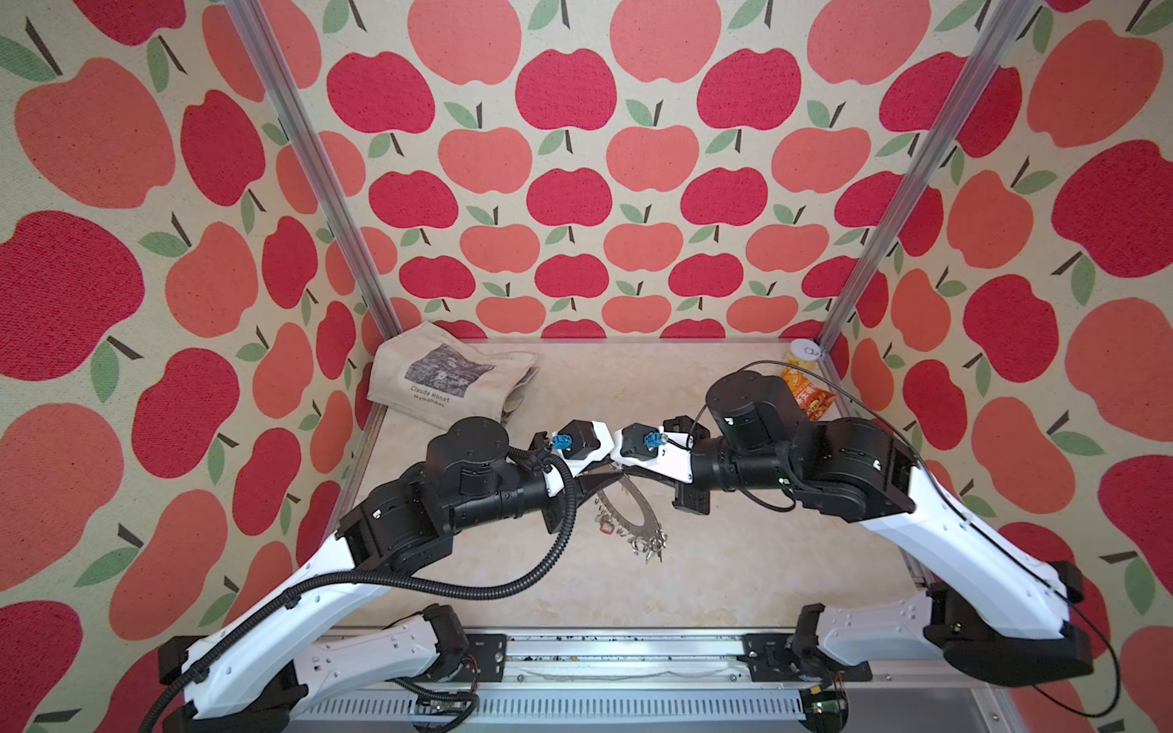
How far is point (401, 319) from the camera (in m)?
1.24
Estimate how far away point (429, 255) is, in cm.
108.6
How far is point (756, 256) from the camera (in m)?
1.09
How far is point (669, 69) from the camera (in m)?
0.81
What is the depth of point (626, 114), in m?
0.86
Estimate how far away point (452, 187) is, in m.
0.96
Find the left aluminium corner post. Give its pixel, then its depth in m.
(308, 143), 0.860 m
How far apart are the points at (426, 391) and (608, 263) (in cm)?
53.7
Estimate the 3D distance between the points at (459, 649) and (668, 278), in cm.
90.4
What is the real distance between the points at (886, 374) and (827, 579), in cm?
47.6
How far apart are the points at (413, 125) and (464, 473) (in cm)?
77.8
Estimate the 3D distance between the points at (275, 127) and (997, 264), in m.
1.28
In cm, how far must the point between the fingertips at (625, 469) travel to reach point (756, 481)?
17.2
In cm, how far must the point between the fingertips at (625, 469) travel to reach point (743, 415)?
21.1
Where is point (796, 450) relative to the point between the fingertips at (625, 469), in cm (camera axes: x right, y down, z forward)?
13.7, -4.9, -16.9
